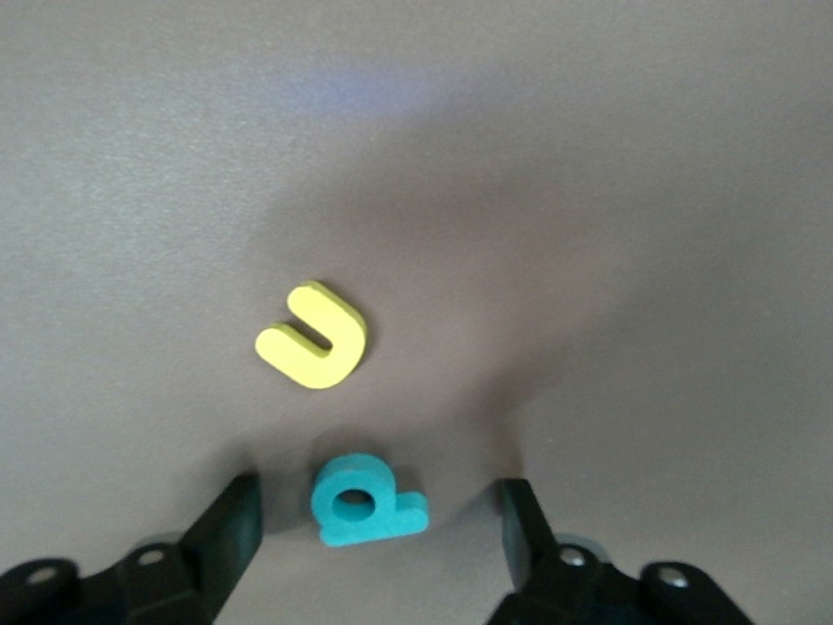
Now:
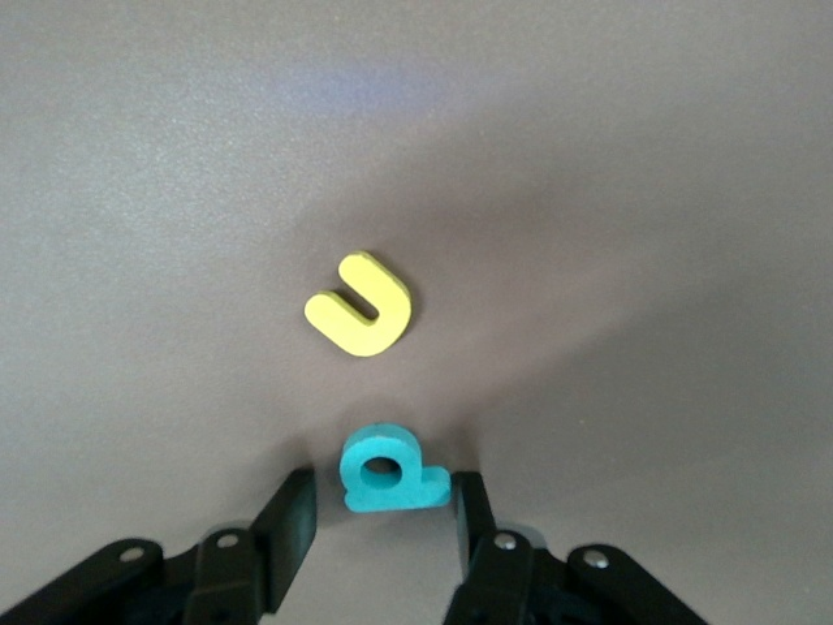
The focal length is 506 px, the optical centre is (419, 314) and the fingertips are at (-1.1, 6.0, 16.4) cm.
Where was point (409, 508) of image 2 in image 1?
[385, 537]
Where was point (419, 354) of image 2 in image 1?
[380, 380]
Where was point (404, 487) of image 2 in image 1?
[378, 517]
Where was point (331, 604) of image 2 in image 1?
out of view
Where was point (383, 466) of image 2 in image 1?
[355, 498]
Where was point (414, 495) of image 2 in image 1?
[390, 524]
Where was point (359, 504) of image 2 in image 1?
[334, 539]
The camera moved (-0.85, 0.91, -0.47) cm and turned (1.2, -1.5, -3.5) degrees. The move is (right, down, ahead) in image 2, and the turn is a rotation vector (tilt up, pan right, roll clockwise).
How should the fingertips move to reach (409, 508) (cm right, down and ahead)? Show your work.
Same point in image 1: (385, 537)
Lens distortion: small
With the camera's turn undone = (385, 537) rotated by (-1.2, 1.5, 3.5) degrees = (384, 547)
Parallax in y = 547 - 508 = 39 px
Pixels from centre = 547 - 314 = 233 px
Depth = (focal length · move down - pixels from centre · move ahead) / parallax = (506 · 0.91 - 233 · (-0.47)) / 39 = (460.46 - (-109.51)) / 39 = 569.97 / 39 = 14.6 cm
Right of the camera = (x - centre x) · depth / focal length = (409 - 419) · 14.6 / 506 = -0.3 cm
Down from the camera = (y - centre y) · depth / focal length = (508 - 314) · 14.6 / 506 = 5.6 cm
From the fingertips = (right, down, depth) - fingertips = (-0.3, 5.6, 14.6) - (-1.1, 6.0, 16.4) = (0.8, -0.4, -1.8) cm
Between the fingers? yes
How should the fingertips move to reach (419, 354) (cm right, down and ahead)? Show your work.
Same point in image 1: (380, 380)
Lens distortion: small
With the camera's turn undone = (380, 380) rotated by (-1.2, 1.5, 3.5) degrees = (389, 389)
Parallax in y = 389 - 354 = 35 px
Pixels from centre = 389 - 314 = 75 px
Depth = (focal length · move down - pixels from centre · move ahead) / parallax = (506 · 0.91 - 75 · (-0.47)) / 35 = (460.46 - (-35.25)) / 35 = 495.71 / 35 = 14.2 cm
Right of the camera = (x - centre x) · depth / focal length = (419 - 419) · 14.2 / 506 = 0.0 cm
Down from the camera = (y - centre y) · depth / focal length = (354 - 314) · 14.2 / 506 = 1.1 cm
From the fingertips = (right, down, depth) - fingertips = (0.0, 1.1, 14.2) - (-1.1, 6.0, 16.4) = (1.1, -4.9, -2.2) cm
Between the fingers? no
